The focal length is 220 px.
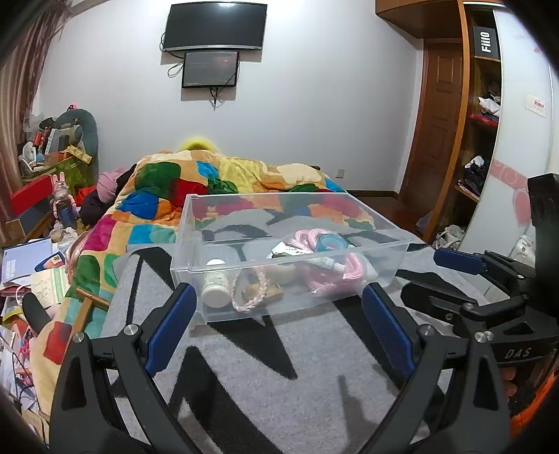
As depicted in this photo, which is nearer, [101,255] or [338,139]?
[101,255]

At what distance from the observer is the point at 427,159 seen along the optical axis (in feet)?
5.774

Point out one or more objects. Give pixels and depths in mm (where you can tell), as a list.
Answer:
- clear plastic bin (384, 223)
- braided bracelet (250, 297)
- white bottle (216, 286): 155 mm
- coiled pink rope (356, 266)
- blue tape roll (330, 240): 261 mm
- patchwork quilt (223, 182): 777 mm

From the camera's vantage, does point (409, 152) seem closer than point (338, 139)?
No

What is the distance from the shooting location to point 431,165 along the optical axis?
1715 mm

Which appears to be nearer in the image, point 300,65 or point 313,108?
point 300,65

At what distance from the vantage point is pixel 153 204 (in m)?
0.556

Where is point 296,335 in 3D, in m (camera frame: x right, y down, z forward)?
(0.017, 0.103, 0.183)

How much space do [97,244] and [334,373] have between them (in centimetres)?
54.3

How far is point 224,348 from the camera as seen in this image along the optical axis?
16.2 centimetres

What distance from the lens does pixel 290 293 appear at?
0.189 metres

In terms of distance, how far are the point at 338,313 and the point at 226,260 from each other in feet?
0.503

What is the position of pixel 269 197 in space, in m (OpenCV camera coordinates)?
(-0.013, -0.040, 0.302)

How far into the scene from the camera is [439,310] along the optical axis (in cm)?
9.1

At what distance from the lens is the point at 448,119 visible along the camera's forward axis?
1.366 metres

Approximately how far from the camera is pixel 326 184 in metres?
0.859

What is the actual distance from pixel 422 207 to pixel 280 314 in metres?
2.312

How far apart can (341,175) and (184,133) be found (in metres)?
1.487
